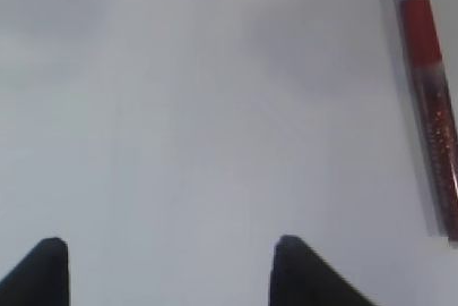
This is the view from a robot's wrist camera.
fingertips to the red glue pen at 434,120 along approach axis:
15 cm
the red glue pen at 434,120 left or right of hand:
right
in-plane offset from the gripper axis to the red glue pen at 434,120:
13 cm to the right and 2 cm down
